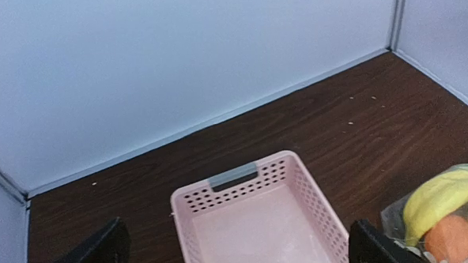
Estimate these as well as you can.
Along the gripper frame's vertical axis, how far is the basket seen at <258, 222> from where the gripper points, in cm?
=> down 27.1
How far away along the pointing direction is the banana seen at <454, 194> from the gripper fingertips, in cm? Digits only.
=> 12.1
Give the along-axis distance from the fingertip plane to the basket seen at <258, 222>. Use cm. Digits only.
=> 23.2
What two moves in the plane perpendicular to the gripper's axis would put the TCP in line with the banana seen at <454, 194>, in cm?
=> right 28.8; down 13.2
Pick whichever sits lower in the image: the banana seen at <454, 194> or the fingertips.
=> the fingertips
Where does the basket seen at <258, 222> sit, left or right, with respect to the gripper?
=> right
